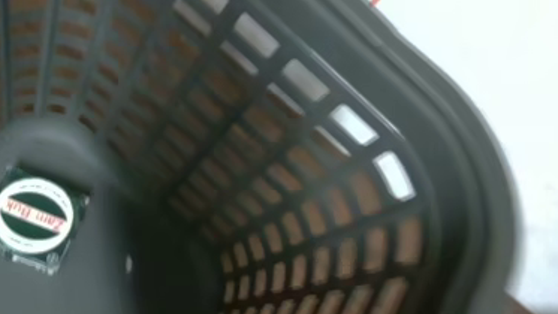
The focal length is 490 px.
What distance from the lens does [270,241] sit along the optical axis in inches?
13.96

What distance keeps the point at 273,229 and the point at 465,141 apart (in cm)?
15.2

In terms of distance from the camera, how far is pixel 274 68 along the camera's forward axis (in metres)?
0.268

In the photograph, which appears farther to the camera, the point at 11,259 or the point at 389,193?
the point at 11,259

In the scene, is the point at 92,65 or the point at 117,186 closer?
the point at 92,65

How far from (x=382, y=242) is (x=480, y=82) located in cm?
24.7

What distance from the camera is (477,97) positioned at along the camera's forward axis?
46.5cm

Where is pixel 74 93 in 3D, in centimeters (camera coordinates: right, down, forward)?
(-15.7, -4.9, 35.7)

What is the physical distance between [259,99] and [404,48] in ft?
0.279

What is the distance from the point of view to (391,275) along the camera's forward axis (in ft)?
0.819

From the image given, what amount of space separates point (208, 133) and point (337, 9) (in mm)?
127

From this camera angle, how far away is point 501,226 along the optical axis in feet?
0.748

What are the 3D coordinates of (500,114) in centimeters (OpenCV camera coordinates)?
(19.7, -3.8, 46.6)

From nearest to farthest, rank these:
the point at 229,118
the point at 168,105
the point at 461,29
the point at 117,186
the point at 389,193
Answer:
the point at 389,193, the point at 229,118, the point at 168,105, the point at 117,186, the point at 461,29

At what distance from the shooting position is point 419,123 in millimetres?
248

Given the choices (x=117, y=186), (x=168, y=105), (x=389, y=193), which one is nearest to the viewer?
(x=389, y=193)

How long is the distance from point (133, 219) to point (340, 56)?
23.4 centimetres

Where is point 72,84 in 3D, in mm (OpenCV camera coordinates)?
(-155, -55, 350)

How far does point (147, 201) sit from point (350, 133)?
207 millimetres

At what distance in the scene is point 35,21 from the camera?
29.1cm

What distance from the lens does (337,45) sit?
246 mm

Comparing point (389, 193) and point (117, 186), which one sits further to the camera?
point (117, 186)

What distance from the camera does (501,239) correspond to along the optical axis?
225 millimetres
